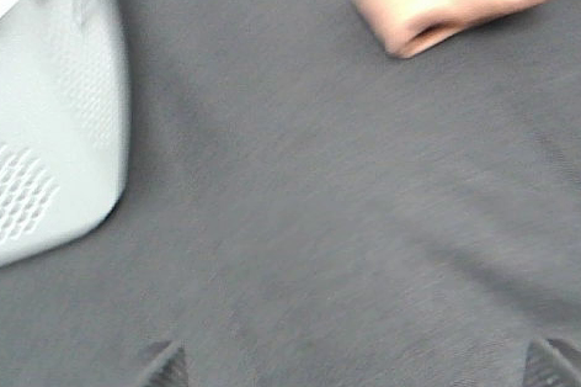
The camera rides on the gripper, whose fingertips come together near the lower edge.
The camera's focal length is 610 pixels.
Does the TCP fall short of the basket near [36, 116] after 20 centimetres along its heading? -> yes
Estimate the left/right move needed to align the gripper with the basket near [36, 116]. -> left 18 centimetres
